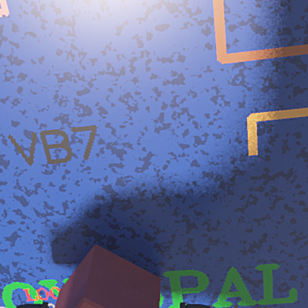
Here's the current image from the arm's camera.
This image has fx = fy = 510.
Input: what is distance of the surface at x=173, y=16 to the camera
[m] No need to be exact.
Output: 0.13
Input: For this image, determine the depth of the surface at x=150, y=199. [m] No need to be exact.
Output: 0.16
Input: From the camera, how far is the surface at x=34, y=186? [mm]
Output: 155
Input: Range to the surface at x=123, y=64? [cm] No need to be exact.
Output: 14
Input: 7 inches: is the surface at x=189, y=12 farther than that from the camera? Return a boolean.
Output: false
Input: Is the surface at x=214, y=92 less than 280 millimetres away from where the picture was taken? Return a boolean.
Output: true
